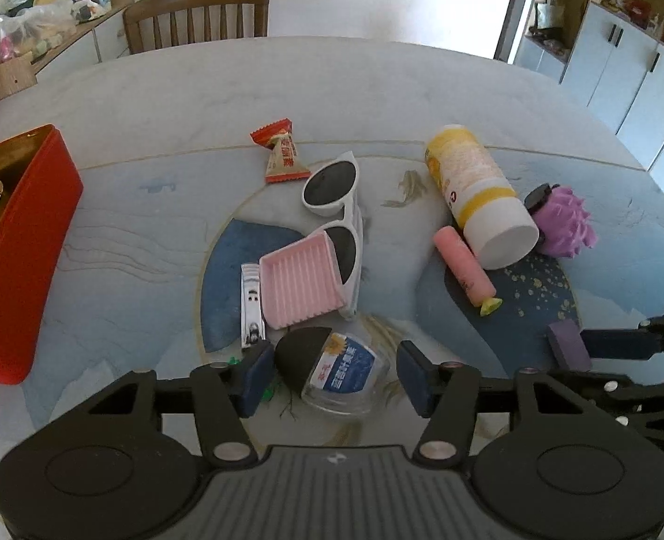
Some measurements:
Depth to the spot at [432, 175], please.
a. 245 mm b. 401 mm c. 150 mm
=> a
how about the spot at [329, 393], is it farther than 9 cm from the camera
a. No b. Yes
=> b
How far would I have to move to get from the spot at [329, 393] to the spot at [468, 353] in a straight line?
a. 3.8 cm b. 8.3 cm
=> b
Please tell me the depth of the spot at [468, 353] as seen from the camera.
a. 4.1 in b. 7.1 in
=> b
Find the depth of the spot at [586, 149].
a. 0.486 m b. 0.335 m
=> b
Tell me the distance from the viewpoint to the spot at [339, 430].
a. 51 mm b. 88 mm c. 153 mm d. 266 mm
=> c
